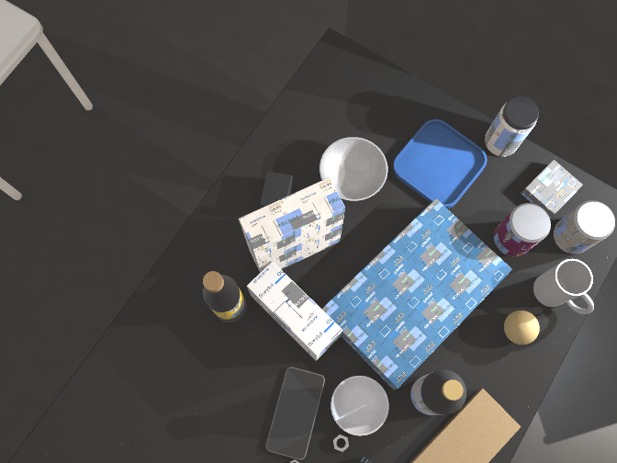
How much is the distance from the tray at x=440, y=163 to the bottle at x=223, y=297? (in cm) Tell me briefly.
About 53.1 cm apart.

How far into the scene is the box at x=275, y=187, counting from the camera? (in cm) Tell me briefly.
123.1 cm, roughly.

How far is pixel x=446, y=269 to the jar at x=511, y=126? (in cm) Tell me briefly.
Estimated: 29.0 cm.

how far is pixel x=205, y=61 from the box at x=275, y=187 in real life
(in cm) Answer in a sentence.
The distance is about 118.0 cm.

